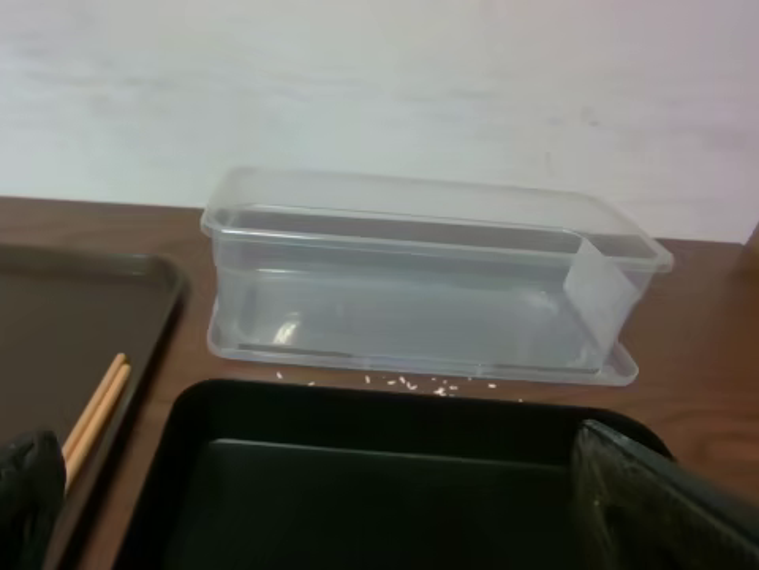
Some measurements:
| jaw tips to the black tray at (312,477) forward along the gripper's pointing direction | 149 mm. |
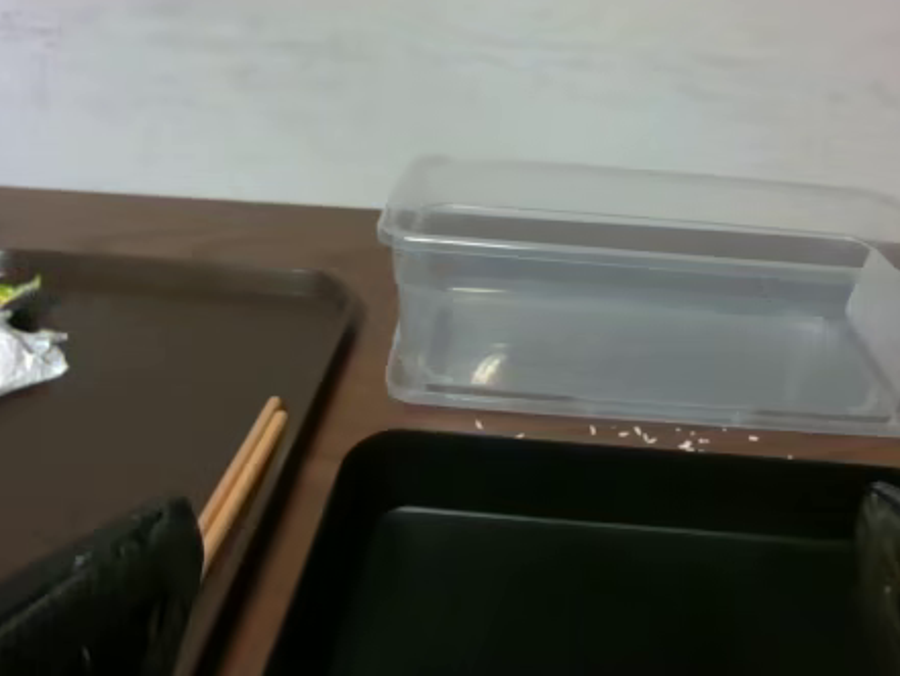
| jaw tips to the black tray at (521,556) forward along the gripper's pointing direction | 149 mm. |
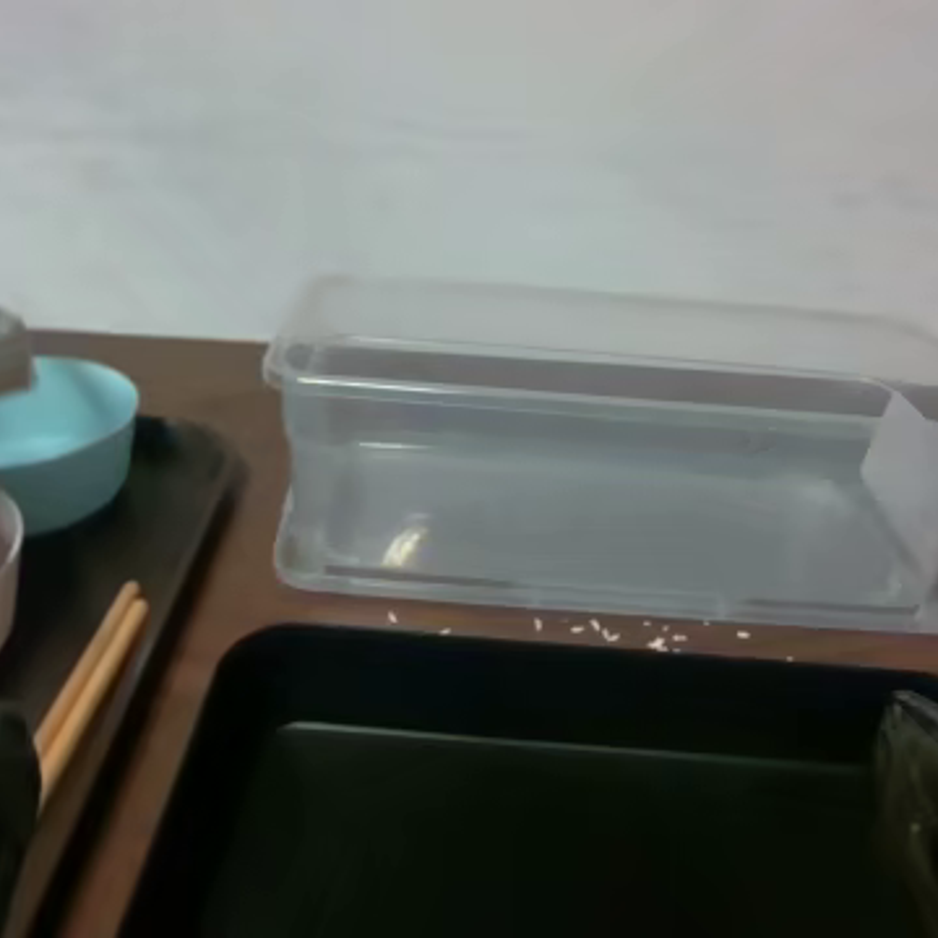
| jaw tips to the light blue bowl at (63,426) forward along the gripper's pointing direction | 347 mm. |
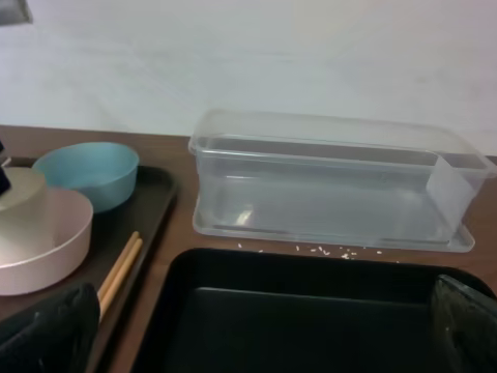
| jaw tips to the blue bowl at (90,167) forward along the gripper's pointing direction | 345 mm. |
